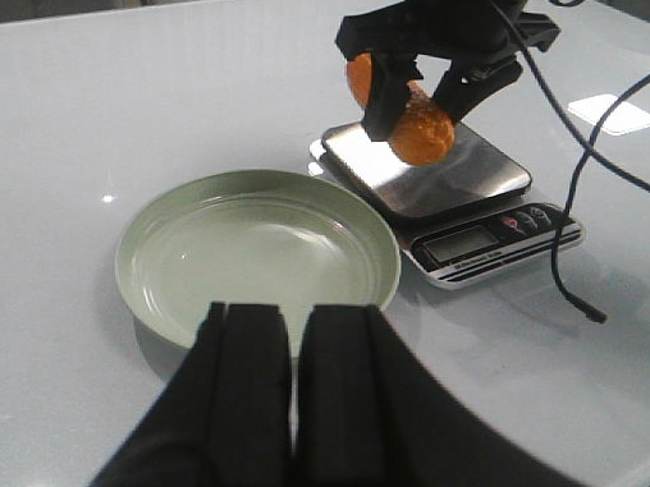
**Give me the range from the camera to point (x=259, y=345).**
Roughly 3.9 inches

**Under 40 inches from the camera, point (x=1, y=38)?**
Yep

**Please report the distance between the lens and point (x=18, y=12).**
Roughly 39.0 inches

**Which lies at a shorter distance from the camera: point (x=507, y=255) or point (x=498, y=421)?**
Point (x=498, y=421)

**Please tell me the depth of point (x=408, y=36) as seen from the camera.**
Roughly 15.1 inches

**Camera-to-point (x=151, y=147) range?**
Roughly 23.0 inches

